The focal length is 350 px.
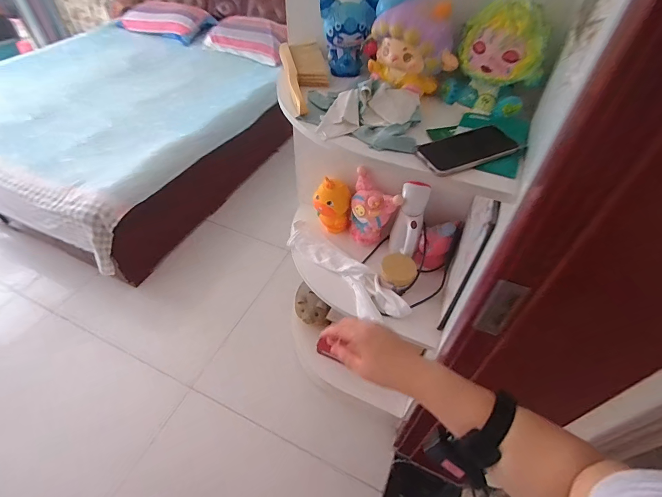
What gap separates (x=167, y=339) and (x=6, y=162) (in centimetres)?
103.3

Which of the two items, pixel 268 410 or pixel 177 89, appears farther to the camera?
pixel 177 89

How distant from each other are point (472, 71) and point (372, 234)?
529mm

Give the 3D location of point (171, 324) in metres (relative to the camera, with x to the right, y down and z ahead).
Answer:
(-0.747, 0.352, 1.656)

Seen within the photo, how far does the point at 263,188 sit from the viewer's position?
184.0cm

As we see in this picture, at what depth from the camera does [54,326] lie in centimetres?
139.1

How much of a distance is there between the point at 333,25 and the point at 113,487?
1.559m

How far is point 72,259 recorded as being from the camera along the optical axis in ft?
5.569

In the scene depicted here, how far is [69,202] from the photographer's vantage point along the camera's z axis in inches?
53.64

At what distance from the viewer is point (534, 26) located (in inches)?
21.97

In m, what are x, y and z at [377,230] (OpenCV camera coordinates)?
(0.137, -0.054, 1.030)

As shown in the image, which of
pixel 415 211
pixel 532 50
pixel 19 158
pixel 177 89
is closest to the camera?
pixel 532 50

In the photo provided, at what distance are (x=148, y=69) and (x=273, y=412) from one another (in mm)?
2139

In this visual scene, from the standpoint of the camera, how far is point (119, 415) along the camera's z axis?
1304 mm

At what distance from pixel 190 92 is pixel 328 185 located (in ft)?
4.496

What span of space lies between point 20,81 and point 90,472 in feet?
7.050

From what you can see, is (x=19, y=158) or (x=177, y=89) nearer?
(x=19, y=158)

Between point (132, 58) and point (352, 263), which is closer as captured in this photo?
point (352, 263)

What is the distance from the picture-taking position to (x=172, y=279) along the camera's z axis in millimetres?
1751

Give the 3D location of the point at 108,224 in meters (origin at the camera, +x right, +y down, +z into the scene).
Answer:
(-0.868, -0.096, 1.365)

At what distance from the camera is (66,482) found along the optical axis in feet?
3.776

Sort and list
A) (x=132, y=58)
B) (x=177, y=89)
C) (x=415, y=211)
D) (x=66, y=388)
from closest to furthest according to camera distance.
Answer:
(x=415, y=211)
(x=66, y=388)
(x=177, y=89)
(x=132, y=58)

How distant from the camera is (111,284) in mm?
1697
